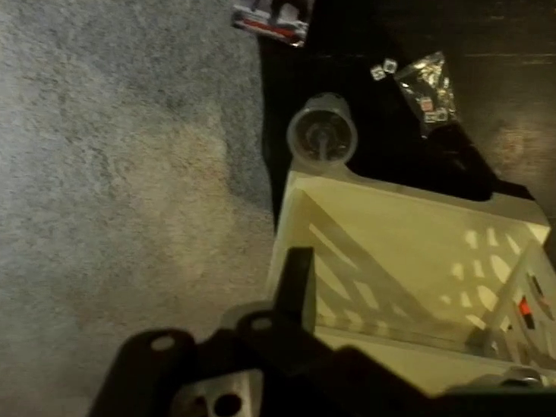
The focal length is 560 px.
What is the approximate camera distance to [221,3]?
1243 mm

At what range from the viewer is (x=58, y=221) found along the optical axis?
157.2cm

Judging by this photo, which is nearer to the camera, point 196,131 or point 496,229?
point 496,229

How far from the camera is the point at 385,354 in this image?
1.868ft

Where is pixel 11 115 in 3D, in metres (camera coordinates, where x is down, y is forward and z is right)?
(-0.226, 1.448, -0.633)

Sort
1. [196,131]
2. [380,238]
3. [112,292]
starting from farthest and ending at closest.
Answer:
[112,292]
[196,131]
[380,238]

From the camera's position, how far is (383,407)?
0.273 ft

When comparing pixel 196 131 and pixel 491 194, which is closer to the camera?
pixel 491 194

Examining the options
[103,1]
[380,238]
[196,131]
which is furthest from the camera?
[196,131]

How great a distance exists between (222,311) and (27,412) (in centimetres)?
79.6

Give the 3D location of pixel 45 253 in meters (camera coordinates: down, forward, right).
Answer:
(0.121, 1.625, -0.623)

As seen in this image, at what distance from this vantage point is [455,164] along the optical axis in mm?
880

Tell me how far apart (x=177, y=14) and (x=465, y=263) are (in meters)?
0.838

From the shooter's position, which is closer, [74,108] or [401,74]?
[401,74]

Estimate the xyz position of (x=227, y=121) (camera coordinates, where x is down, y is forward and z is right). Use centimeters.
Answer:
(-20.8, 136.8, -11.8)

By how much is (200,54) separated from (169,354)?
1261 millimetres

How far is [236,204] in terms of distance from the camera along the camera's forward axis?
1467mm

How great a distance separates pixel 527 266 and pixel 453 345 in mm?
199

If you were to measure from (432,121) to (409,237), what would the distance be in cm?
18.8

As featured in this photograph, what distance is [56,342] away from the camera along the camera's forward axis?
69.68 inches

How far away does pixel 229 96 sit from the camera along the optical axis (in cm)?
133.9

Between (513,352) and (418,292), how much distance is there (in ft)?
0.591

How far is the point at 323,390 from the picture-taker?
91mm
